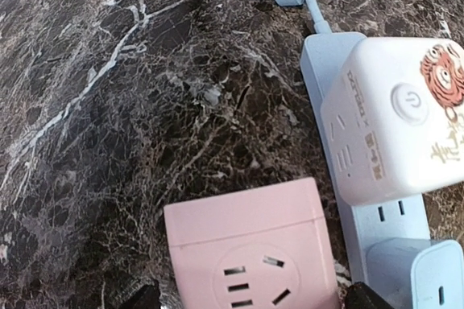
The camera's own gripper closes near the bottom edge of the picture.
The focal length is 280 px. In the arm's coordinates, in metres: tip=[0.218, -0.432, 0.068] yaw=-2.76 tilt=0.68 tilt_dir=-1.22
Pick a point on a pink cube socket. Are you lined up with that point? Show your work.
Pink cube socket: at (251, 254)
Where the gripper would land, going straight down: (257, 300)
Gap right in the image ≈ -0.002 m
Gap up in the image ≈ 0.018 m
Image right, in the arm's axes = (cos(yaw), sin(yaw)) = (cos(-2.76), sin(-2.76)) = (-0.928, -0.372)
Image up, in the arm's axes = (-sin(yaw), cos(yaw)) = (0.372, -0.928)
Move = gap right × image right + gap up × image up = -0.002 × (-0.928, -0.372) + 0.018 × (0.372, -0.928) = (0.009, -0.016) m
New position = tip + move = (0.218, -0.432) + (0.009, -0.016) = (0.227, -0.448) m
Length of the move = √(0.009² + (-0.016)²) = 0.018 m
Lined up (within 0.02 m)? 0.018 < 0.02, so yes
